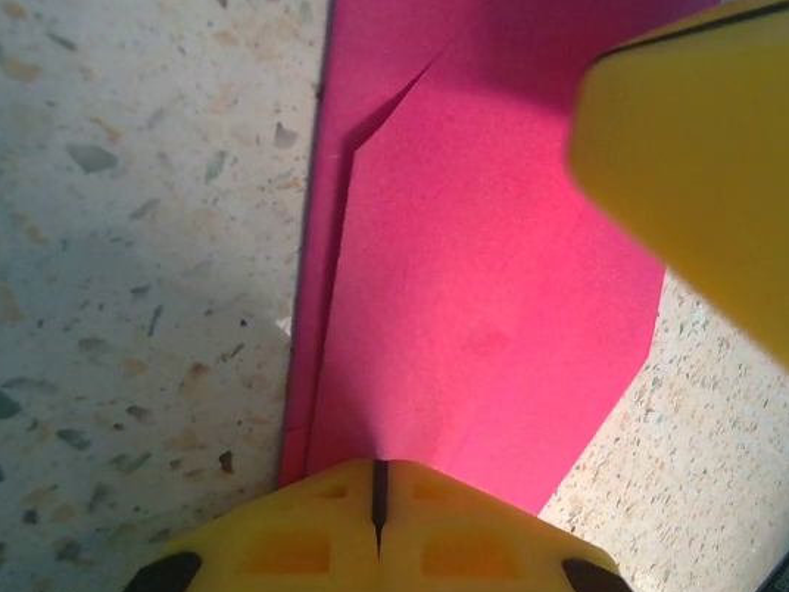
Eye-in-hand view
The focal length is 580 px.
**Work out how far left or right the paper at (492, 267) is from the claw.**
right by 0.018 metres

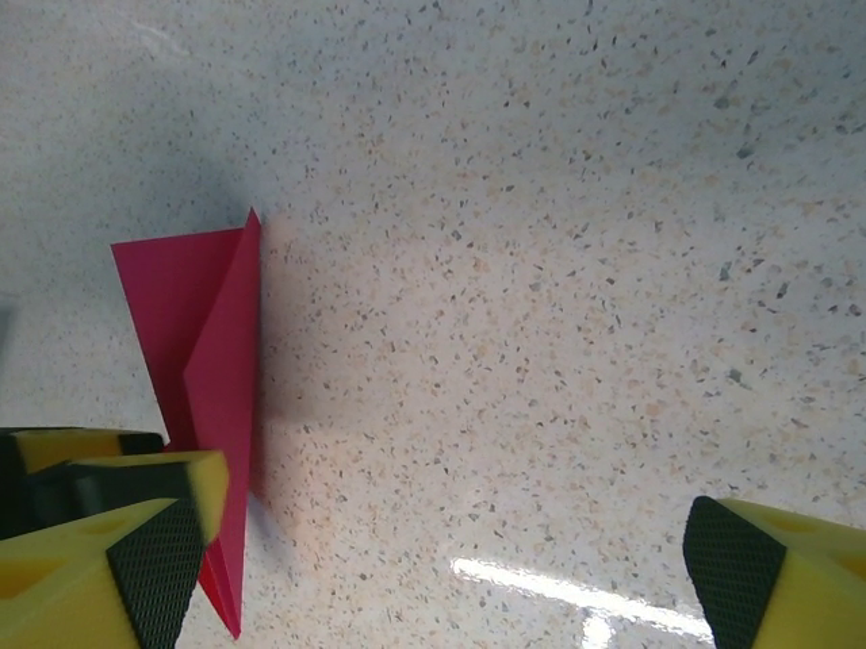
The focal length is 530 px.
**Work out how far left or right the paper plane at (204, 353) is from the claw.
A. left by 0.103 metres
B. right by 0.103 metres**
A

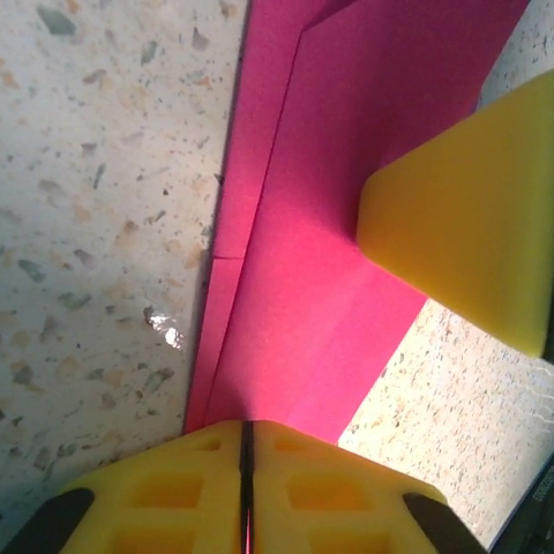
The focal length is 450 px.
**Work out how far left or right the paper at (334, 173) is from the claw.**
right by 0.017 metres

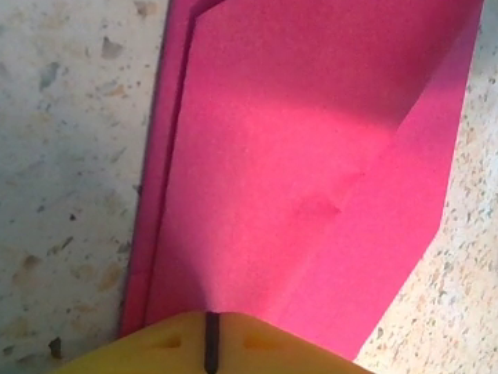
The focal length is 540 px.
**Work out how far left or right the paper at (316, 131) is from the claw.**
right by 0.019 metres

